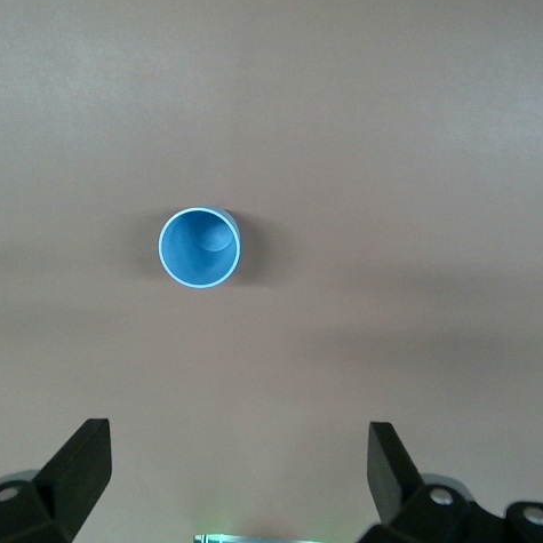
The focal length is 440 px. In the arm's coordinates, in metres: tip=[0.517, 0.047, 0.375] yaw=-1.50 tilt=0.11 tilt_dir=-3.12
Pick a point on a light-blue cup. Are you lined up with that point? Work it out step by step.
Light-blue cup: at (199, 248)
Where the gripper would land: (261, 250)
Offset right in the picture: about -0.073 m
Offset up in the picture: about 0.005 m
Picture right, in the arm's axes = (cos(yaw), sin(yaw)) = (cos(-1.50), sin(-1.50)) = (0.071, -0.997)
Picture up, in the arm's axes = (-sin(yaw), cos(yaw)) = (0.997, 0.071)
Move = offset right * picture right + offset up * picture up = -0.073 * (0.071, -0.997) + 0.005 * (0.997, 0.071) = (0.000, 0.073) m
New position = tip + move = (0.517, 0.047) + (0.000, 0.073) = (0.517, 0.120) m
Length of the move = sqrt(0.000^2 + 0.073^2) = 0.073 m
Lined up (within 0.02 m)? 0.073 >= 0.02, so no
